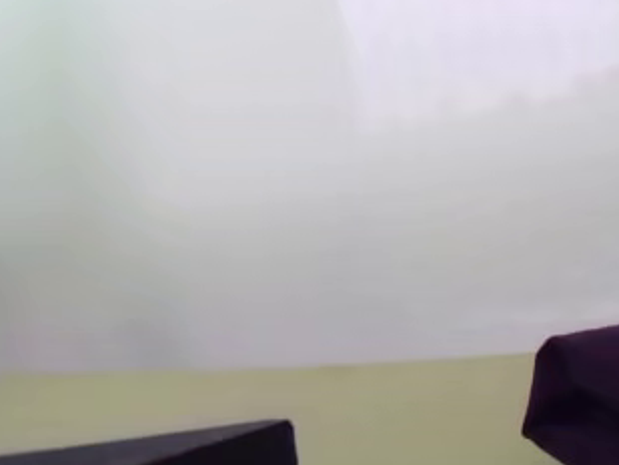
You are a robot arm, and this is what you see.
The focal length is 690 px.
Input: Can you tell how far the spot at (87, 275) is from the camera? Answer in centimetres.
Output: 101.4 cm
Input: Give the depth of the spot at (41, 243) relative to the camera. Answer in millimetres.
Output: 1066 mm
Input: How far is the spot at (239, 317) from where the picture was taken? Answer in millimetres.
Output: 868 mm
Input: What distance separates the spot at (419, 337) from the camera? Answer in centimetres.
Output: 73.8 cm
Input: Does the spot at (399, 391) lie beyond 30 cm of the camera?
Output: yes
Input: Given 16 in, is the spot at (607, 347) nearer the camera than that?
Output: yes
